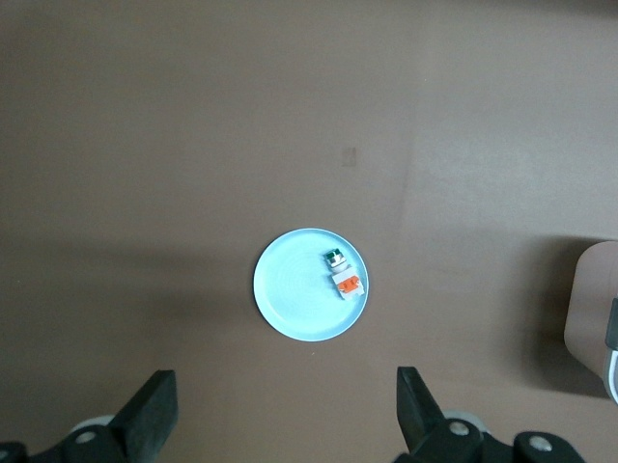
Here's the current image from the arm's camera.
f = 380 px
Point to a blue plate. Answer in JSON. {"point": [311, 283]}
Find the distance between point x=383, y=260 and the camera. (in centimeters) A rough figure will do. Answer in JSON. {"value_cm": 61}
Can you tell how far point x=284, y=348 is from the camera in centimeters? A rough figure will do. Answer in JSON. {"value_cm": 63}
